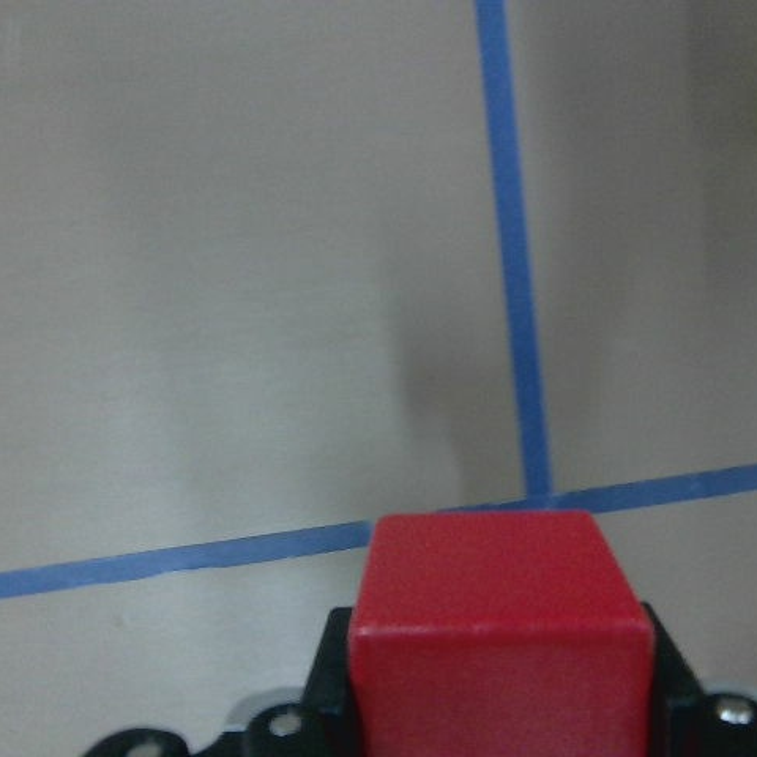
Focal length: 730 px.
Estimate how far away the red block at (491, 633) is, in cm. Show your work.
Real size ≈ 5.1 cm
Edges: (349, 633), (653, 633)
Size in pixels = 653 − 349 = 304 px
Depth = focal length × real size ÷ size in pixels = 730 × 5.1 ÷ 304 = 12.2 cm
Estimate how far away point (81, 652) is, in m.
0.267
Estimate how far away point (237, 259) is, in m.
0.247
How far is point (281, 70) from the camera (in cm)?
23.8
